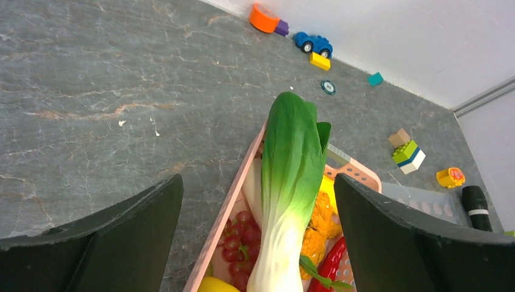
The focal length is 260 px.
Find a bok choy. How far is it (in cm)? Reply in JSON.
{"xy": [290, 176], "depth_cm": 28.1}
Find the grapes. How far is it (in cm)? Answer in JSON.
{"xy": [238, 232], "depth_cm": 32.5}
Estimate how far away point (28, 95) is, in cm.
31.7
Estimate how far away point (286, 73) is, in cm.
55.2
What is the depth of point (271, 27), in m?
0.57
